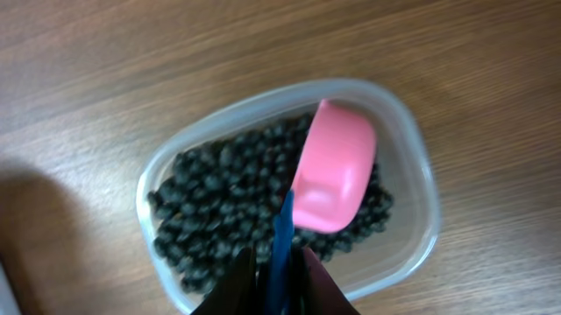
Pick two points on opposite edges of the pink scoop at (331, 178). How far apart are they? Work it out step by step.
Actual size ≈ 6.9 cm
Opposite edges: (315, 230), (352, 112)
Size in pixels = √((352 - 315)² + (230 - 112)²) = 124 px
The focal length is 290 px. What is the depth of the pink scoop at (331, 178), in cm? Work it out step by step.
Depth = focal length · actual size / size in pixels = 290 · 6.9 / 124 = 16.1 cm
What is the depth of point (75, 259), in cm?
24.4
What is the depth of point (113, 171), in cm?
23.6
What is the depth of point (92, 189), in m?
0.238
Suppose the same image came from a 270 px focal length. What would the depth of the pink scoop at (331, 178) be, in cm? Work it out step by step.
Depth = focal length · actual size / size in pixels = 270 · 6.9 / 124 = 15.0 cm
